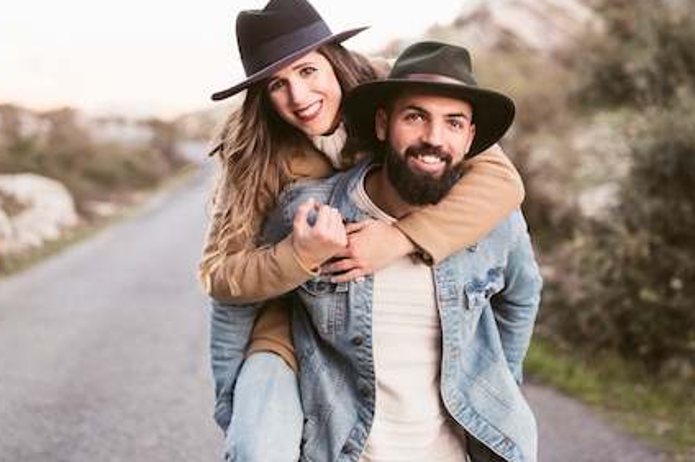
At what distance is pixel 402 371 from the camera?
226 centimetres

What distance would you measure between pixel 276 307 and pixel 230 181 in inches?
16.0

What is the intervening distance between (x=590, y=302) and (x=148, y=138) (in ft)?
101

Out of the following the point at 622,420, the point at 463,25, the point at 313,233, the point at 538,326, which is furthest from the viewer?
the point at 463,25

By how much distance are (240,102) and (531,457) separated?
57.6 inches

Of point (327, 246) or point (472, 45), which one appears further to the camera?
point (472, 45)

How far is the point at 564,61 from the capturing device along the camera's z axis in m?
15.1

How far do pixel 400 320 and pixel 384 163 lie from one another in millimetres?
452

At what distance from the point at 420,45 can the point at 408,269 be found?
63 cm

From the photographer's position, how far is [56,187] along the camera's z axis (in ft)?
58.5

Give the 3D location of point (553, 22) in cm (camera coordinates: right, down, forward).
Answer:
(432, -439, 1662)

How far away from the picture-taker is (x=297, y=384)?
231 centimetres

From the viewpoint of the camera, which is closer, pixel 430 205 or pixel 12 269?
pixel 430 205

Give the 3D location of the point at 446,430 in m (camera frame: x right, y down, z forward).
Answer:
(0.29, 0.58, 2.36)

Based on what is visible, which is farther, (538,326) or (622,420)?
(538,326)

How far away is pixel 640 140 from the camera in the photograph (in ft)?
24.2

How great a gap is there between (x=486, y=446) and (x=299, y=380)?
0.57m

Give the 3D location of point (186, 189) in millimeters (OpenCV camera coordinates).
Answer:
(-4953, -1292, 25025)

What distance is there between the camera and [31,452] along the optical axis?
5.56m

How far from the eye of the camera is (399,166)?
7.24 ft

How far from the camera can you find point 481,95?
2.14 meters

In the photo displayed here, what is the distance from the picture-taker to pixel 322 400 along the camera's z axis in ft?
7.43

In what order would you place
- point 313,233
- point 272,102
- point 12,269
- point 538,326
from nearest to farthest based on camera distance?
point 313,233, point 272,102, point 538,326, point 12,269
